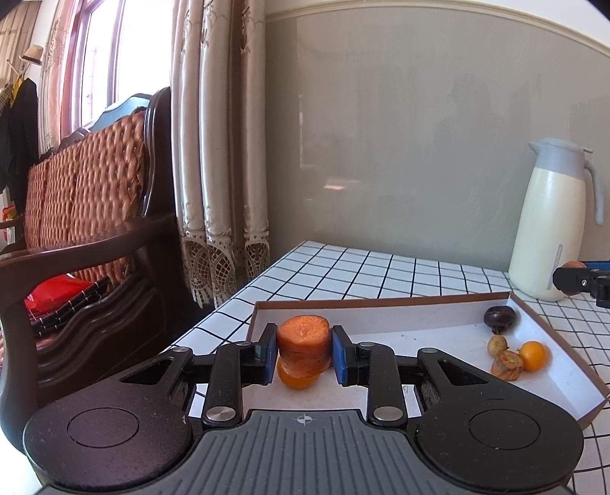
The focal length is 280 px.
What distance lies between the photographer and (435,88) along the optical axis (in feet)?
1.434

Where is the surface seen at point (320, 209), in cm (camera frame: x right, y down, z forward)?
(3.3, -11.9, 62.2)

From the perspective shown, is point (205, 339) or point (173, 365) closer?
point (173, 365)

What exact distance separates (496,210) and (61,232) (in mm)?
1394

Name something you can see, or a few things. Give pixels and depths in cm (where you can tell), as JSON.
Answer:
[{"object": "shallow cardboard tray", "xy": [381, 303], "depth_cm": 30.8}, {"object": "thick orange carrot chunk", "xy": [303, 343], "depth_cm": 13.3}, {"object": "wooden sofa", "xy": [84, 213], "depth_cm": 71.5}, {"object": "small orange", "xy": [296, 381]}]

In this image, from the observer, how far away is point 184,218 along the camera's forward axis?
0.574m

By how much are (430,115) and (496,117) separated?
0.458 ft

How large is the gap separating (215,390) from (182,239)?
1.973ft

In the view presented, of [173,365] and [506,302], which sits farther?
[506,302]

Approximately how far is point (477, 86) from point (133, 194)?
2.637 ft

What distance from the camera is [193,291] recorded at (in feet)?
2.070

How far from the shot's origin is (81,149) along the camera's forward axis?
74.9 centimetres

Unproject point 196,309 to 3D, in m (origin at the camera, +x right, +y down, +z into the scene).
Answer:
(-0.281, 0.121, 0.694)

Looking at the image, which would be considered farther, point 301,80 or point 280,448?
point 301,80

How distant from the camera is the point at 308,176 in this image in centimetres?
60.6

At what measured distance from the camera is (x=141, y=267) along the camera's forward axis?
615mm

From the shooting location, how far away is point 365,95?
1.631 ft

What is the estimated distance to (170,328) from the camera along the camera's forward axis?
67.3 cm
